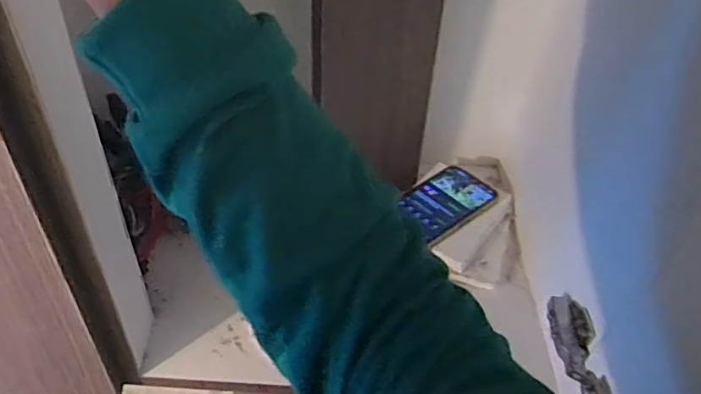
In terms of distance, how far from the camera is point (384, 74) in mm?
670

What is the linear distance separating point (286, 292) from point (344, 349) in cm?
4.1

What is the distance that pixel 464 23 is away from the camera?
74.4 centimetres

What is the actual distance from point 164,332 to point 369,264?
42.4 cm

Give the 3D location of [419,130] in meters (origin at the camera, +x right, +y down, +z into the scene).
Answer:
(0.082, -0.082, 0.754)

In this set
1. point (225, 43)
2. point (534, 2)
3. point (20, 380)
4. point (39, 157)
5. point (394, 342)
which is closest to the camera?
point (225, 43)

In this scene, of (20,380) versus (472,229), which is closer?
(20,380)

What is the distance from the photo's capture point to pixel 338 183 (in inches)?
11.68

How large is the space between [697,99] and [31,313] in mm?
531

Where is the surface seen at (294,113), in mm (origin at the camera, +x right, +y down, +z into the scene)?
(-27, -40, 281)

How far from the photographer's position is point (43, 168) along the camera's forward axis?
1.268ft

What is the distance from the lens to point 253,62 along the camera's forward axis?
25.3 cm

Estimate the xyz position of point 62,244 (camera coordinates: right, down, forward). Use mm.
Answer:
(-223, 36, 432)

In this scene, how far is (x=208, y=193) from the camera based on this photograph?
0.904 feet

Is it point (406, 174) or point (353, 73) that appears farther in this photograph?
point (406, 174)

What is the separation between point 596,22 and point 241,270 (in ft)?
1.449

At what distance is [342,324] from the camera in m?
0.299

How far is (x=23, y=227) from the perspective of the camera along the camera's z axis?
0.403m

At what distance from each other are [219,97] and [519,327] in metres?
0.521

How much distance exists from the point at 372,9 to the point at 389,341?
1.357ft

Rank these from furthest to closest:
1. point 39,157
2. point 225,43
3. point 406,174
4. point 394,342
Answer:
point 406,174 > point 39,157 > point 394,342 > point 225,43

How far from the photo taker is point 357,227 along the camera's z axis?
29.9cm

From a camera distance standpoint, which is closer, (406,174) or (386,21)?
(386,21)
